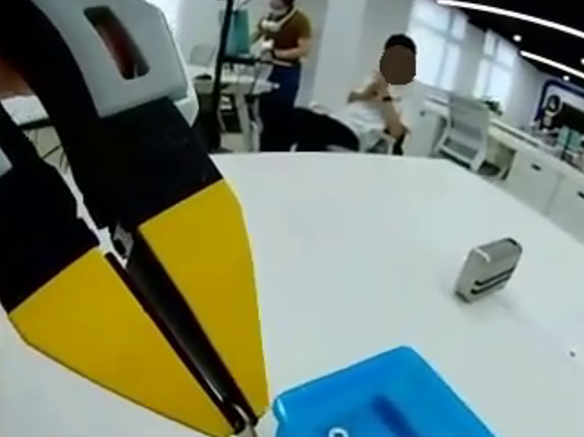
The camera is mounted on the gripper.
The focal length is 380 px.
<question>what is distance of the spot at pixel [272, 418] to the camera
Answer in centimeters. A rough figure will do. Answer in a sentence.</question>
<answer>From the lens, the spot at pixel [272, 418] is about 25 cm away.</answer>
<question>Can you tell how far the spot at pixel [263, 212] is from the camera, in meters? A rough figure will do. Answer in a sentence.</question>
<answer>The camera is separated from the spot at pixel [263, 212] by 0.55 m.</answer>
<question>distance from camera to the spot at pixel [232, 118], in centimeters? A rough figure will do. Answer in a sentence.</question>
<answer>From the viewpoint of this photo, the spot at pixel [232, 118] is 226 cm away.</answer>
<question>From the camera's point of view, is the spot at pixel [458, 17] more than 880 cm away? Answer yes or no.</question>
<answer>No.</answer>
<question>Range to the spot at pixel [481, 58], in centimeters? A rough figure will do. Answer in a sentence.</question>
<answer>The distance from the camera to the spot at pixel [481, 58] is 464 cm.</answer>
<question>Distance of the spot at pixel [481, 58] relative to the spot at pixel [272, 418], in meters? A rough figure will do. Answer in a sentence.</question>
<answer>The distance of the spot at pixel [272, 418] from the spot at pixel [481, 58] is about 5.73 m.</answer>
